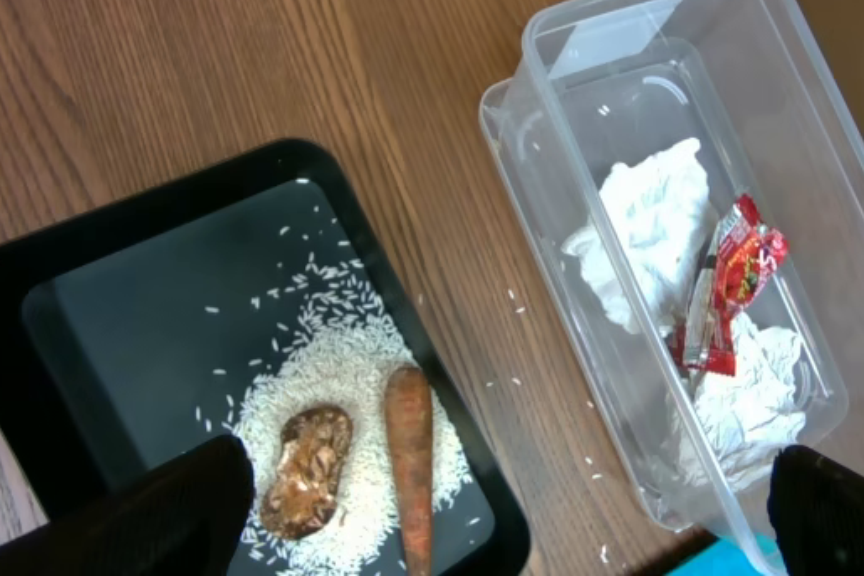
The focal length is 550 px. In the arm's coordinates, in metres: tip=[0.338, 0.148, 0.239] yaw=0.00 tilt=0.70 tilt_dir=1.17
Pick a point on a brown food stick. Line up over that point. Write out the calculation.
Brown food stick: at (408, 407)
Going straight down, the gripper lands at: (384, 401)
Error right in the picture ~ 0.012 m
Error up in the picture ~ -0.003 m
Picture right, in the arm's axes = (cos(yaw), sin(yaw)) = (cos(0.00), sin(0.00)) = (1.000, 0.000)
Picture up, in the arm's axes = (-sin(yaw), cos(yaw)) = (0.000, 1.000)
Move = error right * picture right + error up * picture up = 0.012 * (1.000, 0.000) + (-0.003) * (0.000, 1.000) = (0.012, -0.003) m
Target = tip + move = (0.338, 0.148) + (0.012, -0.003) = (0.350, 0.145) m
Distance to move = sqrt(0.012**2 + (-0.003)**2) = 0.012 m
Lined up before the move (within 0.02 m)? 0.012 < 0.02, so yes
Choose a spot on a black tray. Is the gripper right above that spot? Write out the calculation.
Black tray: at (99, 289)
Going straight down, the gripper lands at: (384, 401)
Error right in the picture ~ -0.149 m
Error up in the picture ~ 0.056 m
Picture right, in the arm's axes = (cos(yaw), sin(yaw)) = (cos(0.00), sin(0.00)) = (1.000, 0.000)
Picture up, in the arm's axes = (-sin(yaw), cos(yaw)) = (0.000, 1.000)
Move = error right * picture right + error up * picture up = -0.149 * (1.000, 0.000) + 0.056 * (0.000, 1.000) = (-0.149, 0.056) m
Target = tip + move = (0.338, 0.148) + (-0.149, 0.056) = (0.189, 0.204) m
Distance to move = sqrt((-0.149)**2 + 0.056**2) = 0.159 m
Lined up (within 0.02 m)? 0.159 >= 0.02, so no
